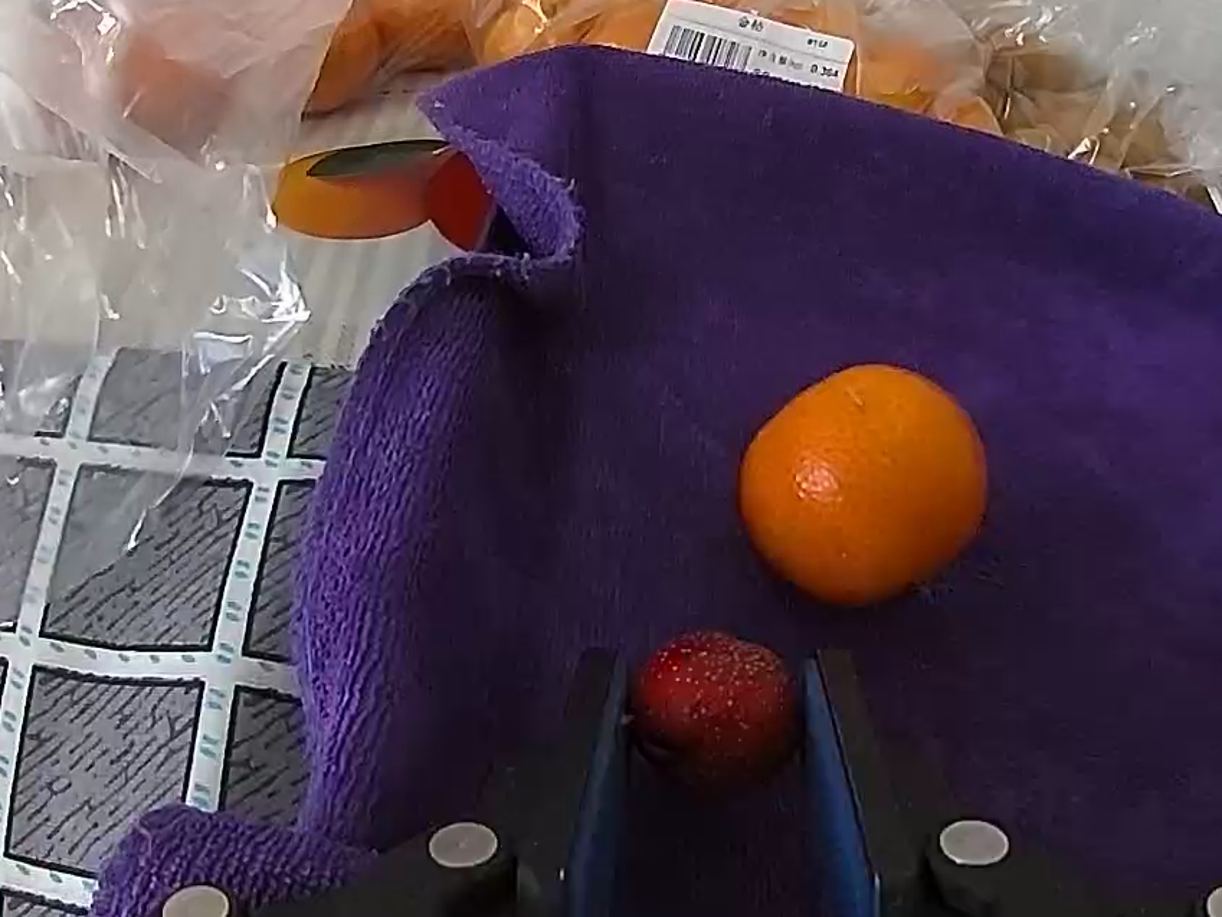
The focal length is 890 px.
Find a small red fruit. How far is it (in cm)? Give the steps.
Location: (714, 708)
Endpoints: (689, 782), (740, 640)
Apparent span = sqrt((740 - 689)^2 + (782 - 640)^2) = 151 px
Real span: about 2.0 cm
Distance from the camera = focal length * real span / apparent span = 890 * 2.0 / 151 = 11.8 cm
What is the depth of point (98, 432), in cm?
13.9
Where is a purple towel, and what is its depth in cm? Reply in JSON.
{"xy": [1170, 657], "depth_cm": 16.4}
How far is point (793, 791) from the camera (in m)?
0.13
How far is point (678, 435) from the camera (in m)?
0.17
